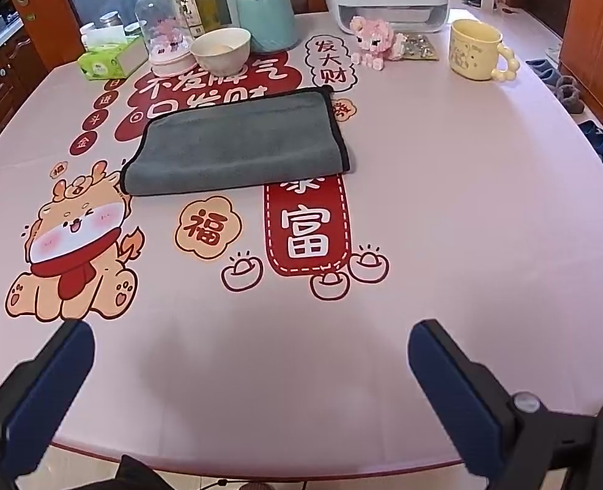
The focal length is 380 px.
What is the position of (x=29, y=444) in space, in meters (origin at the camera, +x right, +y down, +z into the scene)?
(-0.062, 0.050, 0.062)

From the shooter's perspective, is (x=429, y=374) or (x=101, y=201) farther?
(x=101, y=201)

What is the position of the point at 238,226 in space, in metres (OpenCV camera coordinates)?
(-0.072, -0.022, 0.427)

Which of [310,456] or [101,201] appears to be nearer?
[310,456]

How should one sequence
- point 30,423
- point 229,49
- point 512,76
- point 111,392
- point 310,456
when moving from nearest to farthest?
point 30,423 → point 310,456 → point 111,392 → point 512,76 → point 229,49

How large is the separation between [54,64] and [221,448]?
1.084 m

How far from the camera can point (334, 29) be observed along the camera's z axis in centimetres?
69.7

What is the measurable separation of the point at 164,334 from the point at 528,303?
14.96 inches

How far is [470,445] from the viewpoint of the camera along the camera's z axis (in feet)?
0.260

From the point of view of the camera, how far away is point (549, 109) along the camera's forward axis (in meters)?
0.506

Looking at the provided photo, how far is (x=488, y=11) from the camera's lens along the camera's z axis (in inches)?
94.47

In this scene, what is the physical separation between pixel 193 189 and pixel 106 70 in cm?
45.5

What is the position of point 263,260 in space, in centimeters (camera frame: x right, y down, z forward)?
(-4.1, 1.7, 39.9)

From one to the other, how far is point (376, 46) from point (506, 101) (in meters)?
0.240

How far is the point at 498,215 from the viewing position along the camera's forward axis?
0.404 meters

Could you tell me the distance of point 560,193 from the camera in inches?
16.25

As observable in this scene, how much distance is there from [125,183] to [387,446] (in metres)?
0.427

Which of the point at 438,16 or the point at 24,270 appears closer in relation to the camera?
the point at 24,270

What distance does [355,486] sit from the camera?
0.849 metres

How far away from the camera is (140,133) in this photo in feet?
1.800

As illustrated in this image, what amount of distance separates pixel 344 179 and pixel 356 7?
0.410 m

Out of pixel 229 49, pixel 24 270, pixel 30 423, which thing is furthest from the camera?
pixel 229 49

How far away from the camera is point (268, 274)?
0.388 meters
